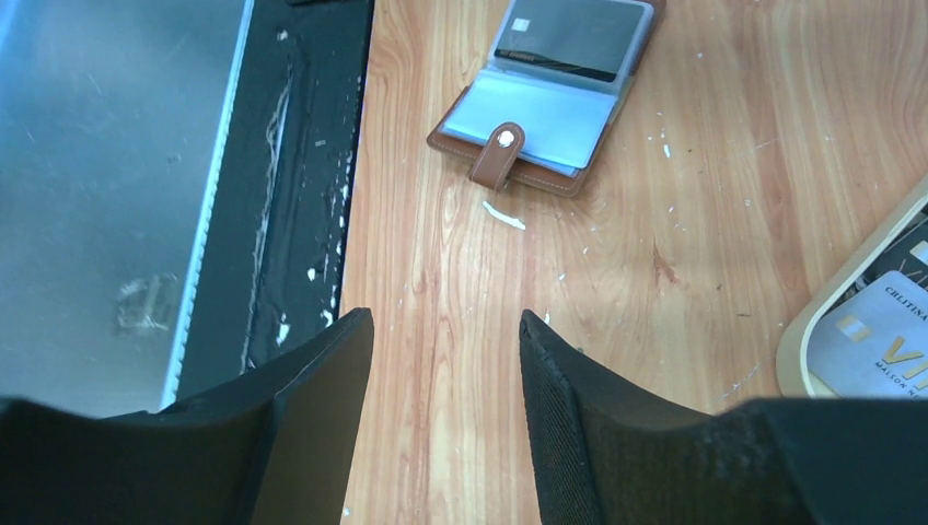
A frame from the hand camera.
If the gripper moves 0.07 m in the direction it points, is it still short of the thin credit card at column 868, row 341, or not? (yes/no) no
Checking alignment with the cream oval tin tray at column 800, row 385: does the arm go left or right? right
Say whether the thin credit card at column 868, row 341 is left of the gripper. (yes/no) no
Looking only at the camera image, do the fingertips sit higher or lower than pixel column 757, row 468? higher
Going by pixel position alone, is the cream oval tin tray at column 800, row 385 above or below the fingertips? below
